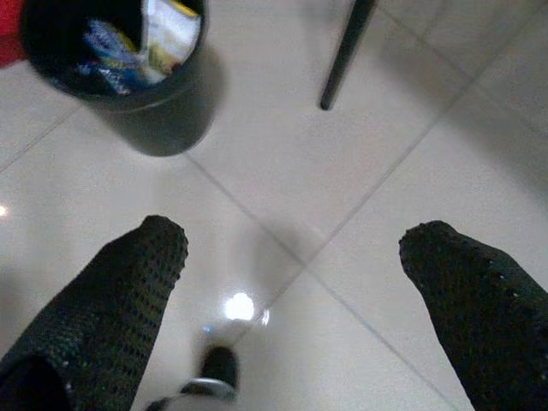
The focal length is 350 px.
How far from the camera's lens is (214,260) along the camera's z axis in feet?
2.11

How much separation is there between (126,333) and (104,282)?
0.01 meters

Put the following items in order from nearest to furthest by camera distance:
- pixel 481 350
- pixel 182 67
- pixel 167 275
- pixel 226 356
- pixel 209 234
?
pixel 481 350 < pixel 167 275 < pixel 182 67 < pixel 226 356 < pixel 209 234

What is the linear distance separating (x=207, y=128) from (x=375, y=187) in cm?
34.9

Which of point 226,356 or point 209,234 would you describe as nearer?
point 226,356

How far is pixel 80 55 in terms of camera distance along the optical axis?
0.57 metres

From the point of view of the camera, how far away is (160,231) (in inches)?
3.58

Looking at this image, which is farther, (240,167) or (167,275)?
(240,167)

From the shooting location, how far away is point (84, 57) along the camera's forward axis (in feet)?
1.86

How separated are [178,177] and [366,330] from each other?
44.9cm

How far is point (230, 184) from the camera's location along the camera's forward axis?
2.200ft

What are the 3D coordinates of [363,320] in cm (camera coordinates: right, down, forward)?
(15.8, 21.2, 61.5)

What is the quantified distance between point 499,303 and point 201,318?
1.994 ft

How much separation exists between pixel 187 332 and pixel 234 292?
0.350 feet

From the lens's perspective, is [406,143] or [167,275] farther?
[406,143]

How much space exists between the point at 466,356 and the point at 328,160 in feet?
2.04

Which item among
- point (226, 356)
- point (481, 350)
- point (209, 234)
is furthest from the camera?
point (209, 234)

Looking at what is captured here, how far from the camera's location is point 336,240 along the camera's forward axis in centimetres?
64.8

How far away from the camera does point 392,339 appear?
608 millimetres

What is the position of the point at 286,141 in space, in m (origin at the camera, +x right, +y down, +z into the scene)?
(0.024, -0.118, 0.686)

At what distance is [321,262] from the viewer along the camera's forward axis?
2.092 feet

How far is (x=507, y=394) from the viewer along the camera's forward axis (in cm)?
6.5

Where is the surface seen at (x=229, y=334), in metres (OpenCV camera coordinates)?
(-0.078, 0.234, 0.611)
